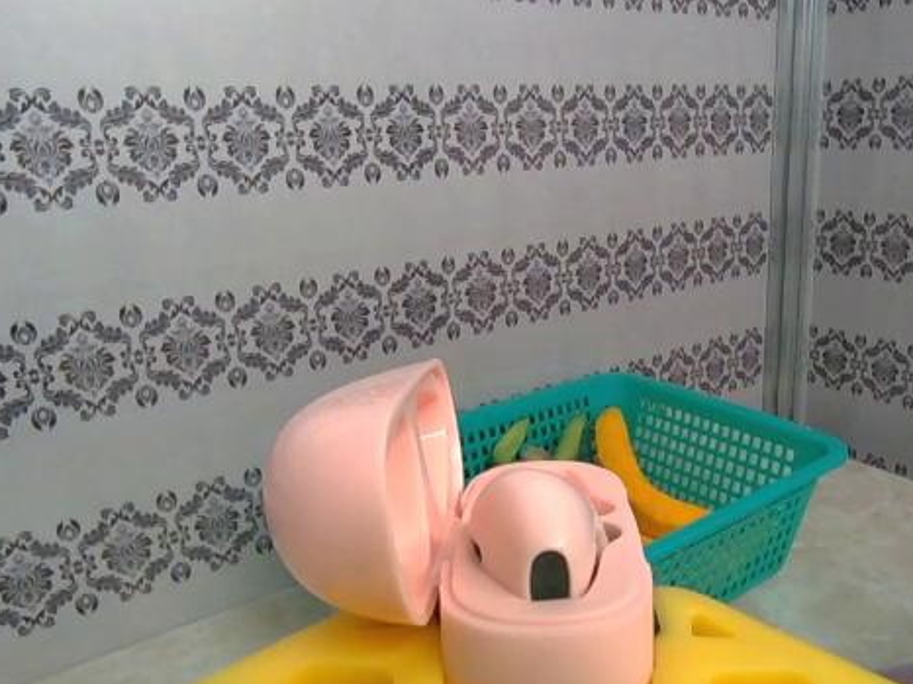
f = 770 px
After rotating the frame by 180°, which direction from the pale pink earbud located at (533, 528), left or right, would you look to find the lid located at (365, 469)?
right

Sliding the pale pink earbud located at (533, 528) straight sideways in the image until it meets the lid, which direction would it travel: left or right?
left

